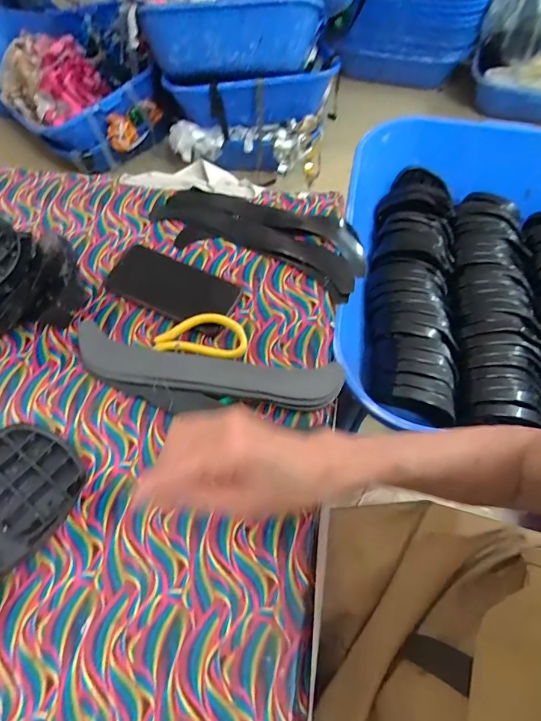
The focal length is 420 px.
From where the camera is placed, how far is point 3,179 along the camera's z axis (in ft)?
2.117

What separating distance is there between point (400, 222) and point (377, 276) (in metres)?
0.128

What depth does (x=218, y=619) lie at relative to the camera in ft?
1.181

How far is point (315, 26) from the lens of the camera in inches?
62.40

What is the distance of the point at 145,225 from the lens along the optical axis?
58.3cm

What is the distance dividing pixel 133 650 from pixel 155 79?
173.0 centimetres

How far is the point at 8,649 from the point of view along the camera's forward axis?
35.5cm

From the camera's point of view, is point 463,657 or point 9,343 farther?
point 9,343

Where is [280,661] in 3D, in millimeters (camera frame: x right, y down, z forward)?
(8, 246, 343)

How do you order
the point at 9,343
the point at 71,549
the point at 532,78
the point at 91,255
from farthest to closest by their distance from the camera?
the point at 532,78 > the point at 91,255 > the point at 9,343 > the point at 71,549

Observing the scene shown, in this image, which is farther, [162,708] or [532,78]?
[532,78]

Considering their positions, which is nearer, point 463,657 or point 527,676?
point 527,676

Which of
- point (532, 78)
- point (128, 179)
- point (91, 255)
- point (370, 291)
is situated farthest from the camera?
point (532, 78)

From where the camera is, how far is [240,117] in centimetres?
158.5

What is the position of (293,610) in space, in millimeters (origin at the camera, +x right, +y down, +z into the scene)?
(20, 215, 361)

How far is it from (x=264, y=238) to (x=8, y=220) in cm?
37.6

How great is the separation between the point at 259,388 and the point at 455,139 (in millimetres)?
698

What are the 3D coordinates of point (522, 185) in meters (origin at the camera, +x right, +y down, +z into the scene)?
(0.522, -0.362, 0.872)

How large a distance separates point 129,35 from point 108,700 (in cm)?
172.8

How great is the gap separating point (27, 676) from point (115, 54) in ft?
6.766

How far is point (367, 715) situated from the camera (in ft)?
1.277

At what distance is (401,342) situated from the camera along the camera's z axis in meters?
0.641

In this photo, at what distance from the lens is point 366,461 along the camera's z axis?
0.317 metres
